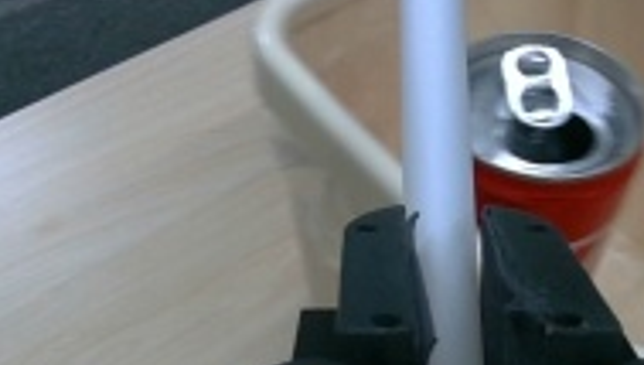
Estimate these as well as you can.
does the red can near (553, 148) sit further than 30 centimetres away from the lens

No.

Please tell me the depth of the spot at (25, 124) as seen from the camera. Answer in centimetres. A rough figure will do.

Around 41 centimetres.

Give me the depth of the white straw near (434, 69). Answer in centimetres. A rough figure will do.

Around 12 centimetres.

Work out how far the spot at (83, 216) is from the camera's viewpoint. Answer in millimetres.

Around 366 millimetres.

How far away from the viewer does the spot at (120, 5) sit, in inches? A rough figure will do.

Around 61 inches.

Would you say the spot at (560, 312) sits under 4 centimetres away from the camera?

No.

